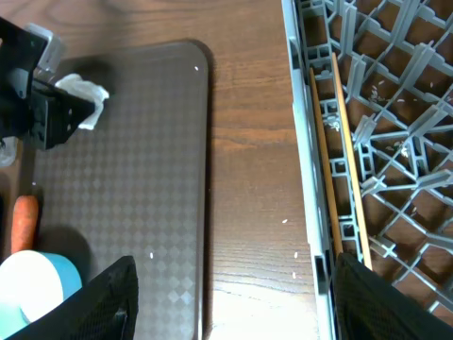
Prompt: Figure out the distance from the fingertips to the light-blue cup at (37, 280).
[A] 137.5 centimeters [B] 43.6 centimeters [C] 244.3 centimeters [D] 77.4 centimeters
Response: [B]

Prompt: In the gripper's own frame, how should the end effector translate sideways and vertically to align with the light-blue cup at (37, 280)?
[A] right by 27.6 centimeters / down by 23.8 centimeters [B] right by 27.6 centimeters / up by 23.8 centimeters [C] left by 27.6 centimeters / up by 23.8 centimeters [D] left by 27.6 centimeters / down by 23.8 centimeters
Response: [D]

